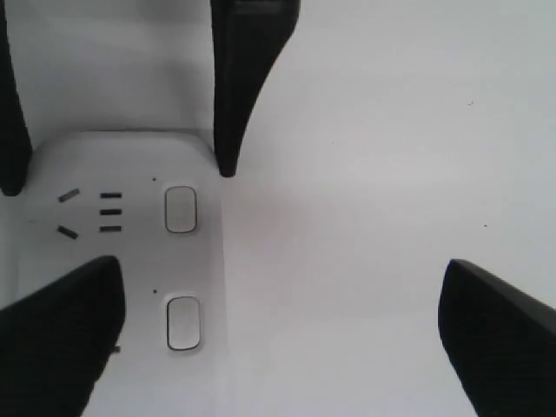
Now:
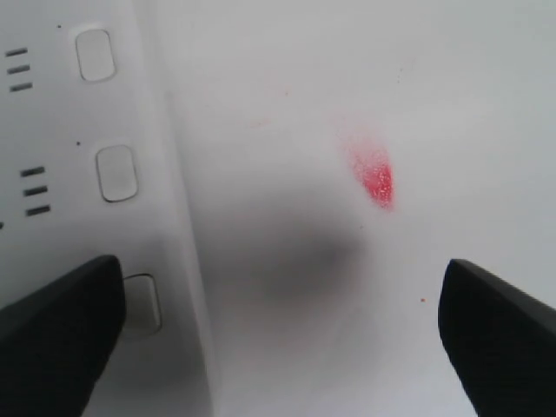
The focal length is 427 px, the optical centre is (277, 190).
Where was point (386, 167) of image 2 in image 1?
out of view
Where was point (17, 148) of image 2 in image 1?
out of view
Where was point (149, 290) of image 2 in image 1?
out of view
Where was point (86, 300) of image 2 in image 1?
on the gripper
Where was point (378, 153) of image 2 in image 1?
out of view
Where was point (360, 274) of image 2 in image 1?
out of view
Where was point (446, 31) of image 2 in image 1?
hidden
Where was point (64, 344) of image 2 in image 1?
on the gripper
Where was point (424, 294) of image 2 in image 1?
out of view
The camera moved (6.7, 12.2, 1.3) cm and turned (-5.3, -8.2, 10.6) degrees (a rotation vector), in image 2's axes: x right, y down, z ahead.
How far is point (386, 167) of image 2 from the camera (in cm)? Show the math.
Same point in image 1: out of view, so can't triangulate
Depth ≈ 17.0 cm
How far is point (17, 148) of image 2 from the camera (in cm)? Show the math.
Same point in image 1: out of view, so can't triangulate
Depth ≈ 13.8 cm
